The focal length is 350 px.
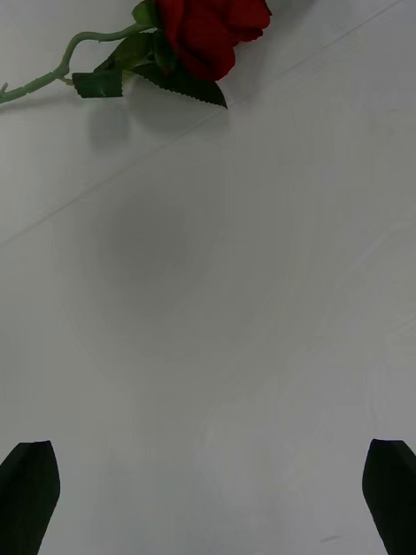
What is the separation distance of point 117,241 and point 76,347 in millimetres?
88

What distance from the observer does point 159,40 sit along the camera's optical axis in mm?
208

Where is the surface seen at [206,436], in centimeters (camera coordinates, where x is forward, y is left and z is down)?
(24.2, 0.1, 11.2)

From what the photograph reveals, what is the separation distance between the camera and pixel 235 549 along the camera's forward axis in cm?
23.9

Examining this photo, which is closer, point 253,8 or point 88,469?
point 253,8

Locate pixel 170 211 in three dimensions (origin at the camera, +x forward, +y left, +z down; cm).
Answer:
(24.5, 2.6, -4.7)

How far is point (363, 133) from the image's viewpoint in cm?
21.6

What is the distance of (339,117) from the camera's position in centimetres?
21.9

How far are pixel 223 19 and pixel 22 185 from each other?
18.9cm

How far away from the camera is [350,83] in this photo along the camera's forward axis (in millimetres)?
217

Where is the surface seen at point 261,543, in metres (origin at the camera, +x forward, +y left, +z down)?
(0.234, -0.037, 0.182)

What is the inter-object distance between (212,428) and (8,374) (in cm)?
17.3

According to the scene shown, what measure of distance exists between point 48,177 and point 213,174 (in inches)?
5.18

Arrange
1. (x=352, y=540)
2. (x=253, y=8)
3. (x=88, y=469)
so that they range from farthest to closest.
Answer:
(x=88, y=469), (x=352, y=540), (x=253, y=8)

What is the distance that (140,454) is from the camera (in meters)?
0.253

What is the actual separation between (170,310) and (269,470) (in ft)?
0.418

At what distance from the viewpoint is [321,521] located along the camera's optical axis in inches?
8.86

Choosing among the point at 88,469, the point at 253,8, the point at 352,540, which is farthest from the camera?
the point at 88,469

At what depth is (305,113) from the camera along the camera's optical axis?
0.223 meters

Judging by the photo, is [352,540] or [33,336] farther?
[33,336]

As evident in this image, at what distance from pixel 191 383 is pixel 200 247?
0.314 feet

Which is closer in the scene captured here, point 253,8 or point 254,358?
point 253,8

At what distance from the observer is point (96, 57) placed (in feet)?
0.841
